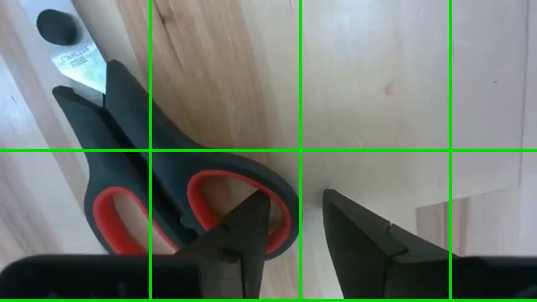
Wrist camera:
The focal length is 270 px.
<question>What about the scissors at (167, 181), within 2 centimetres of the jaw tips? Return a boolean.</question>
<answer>False</answer>
